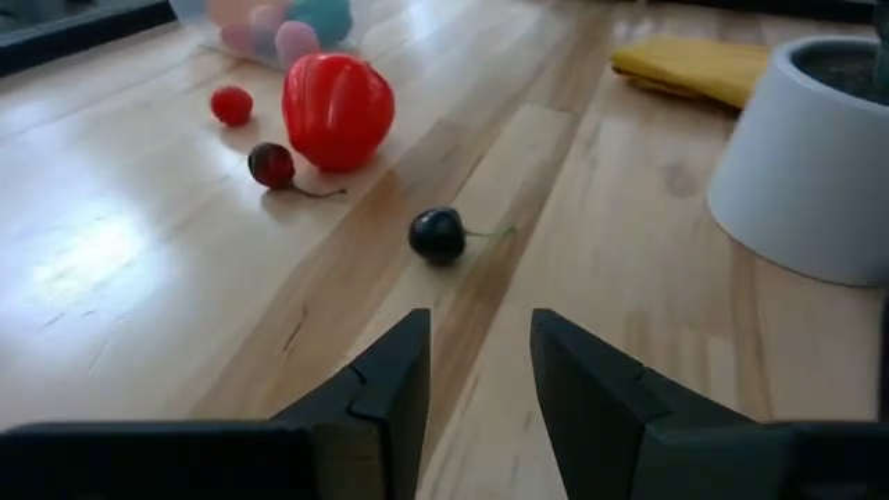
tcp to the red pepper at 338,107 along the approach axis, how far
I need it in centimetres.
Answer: about 13.8 cm
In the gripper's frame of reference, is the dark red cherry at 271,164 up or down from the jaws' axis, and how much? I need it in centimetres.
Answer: 2.0 cm up
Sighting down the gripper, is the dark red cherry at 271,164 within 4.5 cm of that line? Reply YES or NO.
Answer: NO
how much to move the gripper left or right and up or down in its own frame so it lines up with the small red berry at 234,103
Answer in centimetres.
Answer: 14.3 cm left and 4.8 cm up
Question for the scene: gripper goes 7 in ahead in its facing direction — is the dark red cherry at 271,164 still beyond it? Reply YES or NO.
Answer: NO
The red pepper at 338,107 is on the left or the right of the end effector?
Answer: left
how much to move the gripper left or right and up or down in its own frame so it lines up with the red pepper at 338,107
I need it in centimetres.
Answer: 6.5 cm left and 4.7 cm up
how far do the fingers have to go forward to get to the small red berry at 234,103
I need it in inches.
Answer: about 7.7 in
